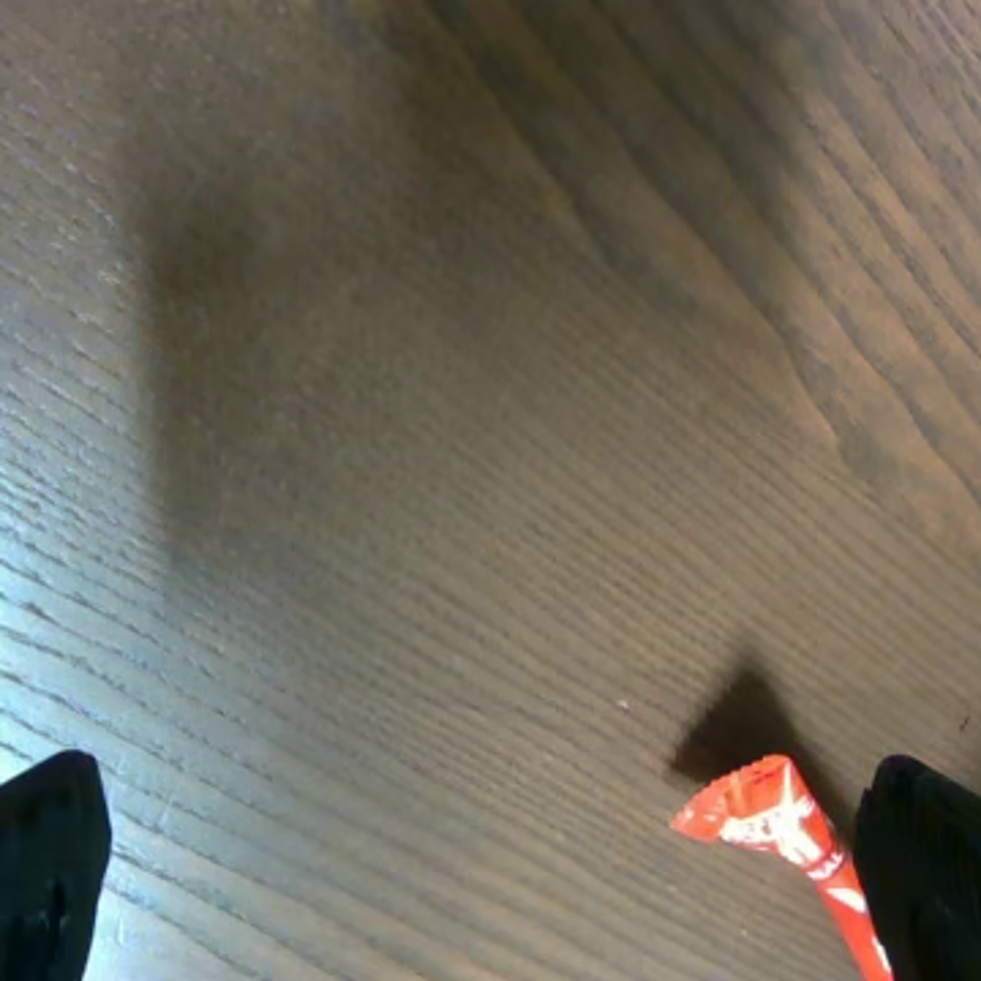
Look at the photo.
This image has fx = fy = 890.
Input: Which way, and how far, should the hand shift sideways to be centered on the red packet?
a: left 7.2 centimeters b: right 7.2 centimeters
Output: b
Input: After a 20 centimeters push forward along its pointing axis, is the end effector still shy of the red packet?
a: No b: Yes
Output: a
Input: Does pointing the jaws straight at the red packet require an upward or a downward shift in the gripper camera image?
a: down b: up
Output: a
